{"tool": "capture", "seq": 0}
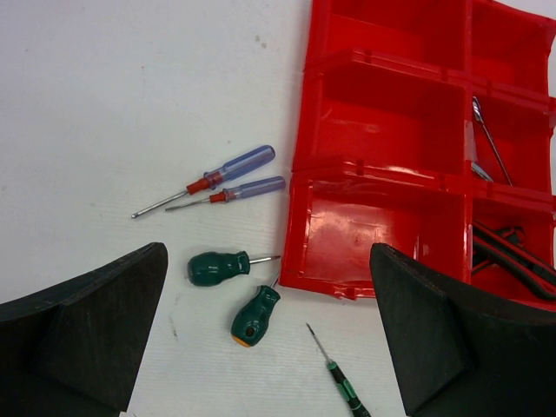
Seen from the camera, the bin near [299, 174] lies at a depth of 35.1 centimetres.
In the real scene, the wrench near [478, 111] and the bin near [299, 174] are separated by 21.2 centimetres, point to point.
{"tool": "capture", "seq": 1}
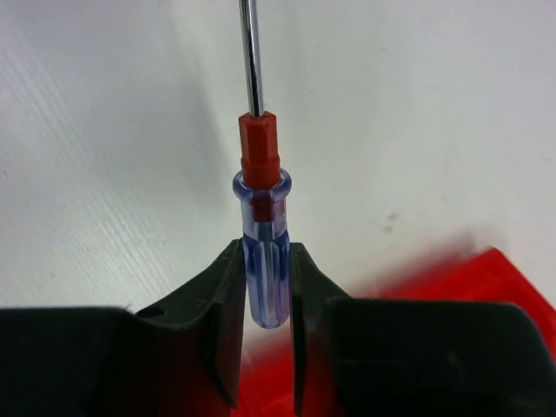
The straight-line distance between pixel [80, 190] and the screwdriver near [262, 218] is 14.1 centimetres.
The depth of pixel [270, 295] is 14.6 centimetres.
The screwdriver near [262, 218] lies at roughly 12.7 centimetres from the camera.
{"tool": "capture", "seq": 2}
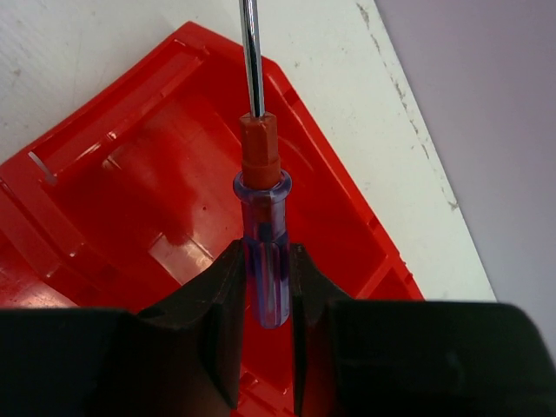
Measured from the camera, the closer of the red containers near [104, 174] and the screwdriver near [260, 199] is the screwdriver.
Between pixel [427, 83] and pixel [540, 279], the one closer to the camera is pixel [427, 83].
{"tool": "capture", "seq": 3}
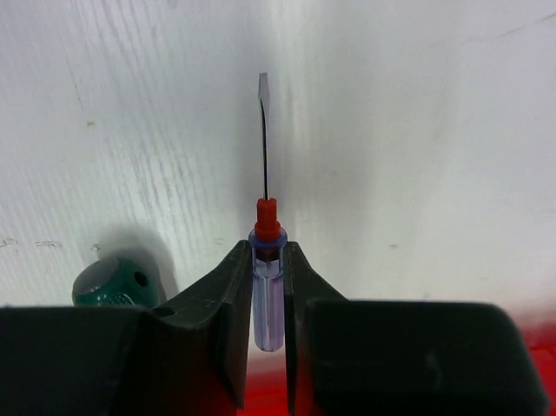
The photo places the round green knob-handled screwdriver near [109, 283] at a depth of 14.5 centimetres.
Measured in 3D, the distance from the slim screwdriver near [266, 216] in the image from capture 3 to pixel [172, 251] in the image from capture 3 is 6.2 centimetres.
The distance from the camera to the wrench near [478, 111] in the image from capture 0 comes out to 37.1 centimetres.
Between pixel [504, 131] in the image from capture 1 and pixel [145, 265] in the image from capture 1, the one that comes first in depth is pixel [145, 265] in the image from capture 1.
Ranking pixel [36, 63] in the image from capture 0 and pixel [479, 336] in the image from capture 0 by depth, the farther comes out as pixel [36, 63] in the image from capture 0.
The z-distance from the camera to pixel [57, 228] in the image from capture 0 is 32.0 centimetres.
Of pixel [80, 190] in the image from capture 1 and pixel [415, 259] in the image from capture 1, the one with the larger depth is pixel [415, 259] in the image from capture 1.
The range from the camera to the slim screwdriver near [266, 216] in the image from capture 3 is 13.7 centimetres.
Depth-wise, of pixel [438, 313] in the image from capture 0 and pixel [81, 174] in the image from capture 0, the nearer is pixel [438, 313] in the image from capture 0.
